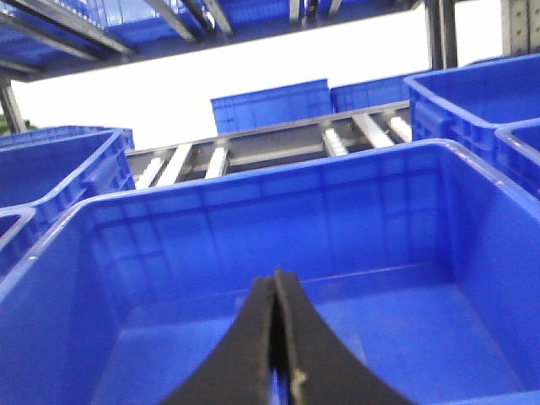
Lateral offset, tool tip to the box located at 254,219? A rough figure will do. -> Left 0.02 metres
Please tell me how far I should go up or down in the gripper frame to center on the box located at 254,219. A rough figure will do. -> Down 0.12 metres
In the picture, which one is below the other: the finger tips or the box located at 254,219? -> The finger tips
